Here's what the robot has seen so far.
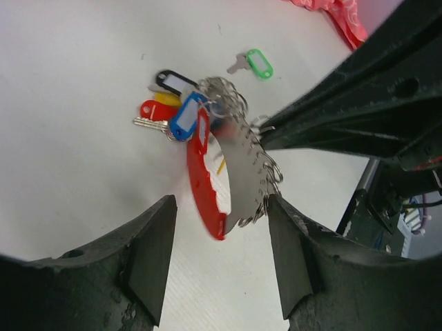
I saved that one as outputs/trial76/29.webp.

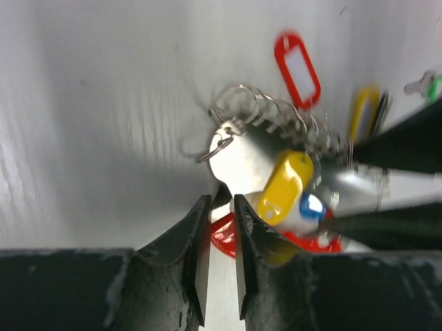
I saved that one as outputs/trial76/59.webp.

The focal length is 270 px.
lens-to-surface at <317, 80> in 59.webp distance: 17.7 cm
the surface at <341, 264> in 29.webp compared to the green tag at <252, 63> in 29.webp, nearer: The surface at <341, 264> in 29.webp
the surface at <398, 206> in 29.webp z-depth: 44.0 cm
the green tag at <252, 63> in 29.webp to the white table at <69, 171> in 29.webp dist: 26.8 cm
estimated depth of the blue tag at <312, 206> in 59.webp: 19.3 cm
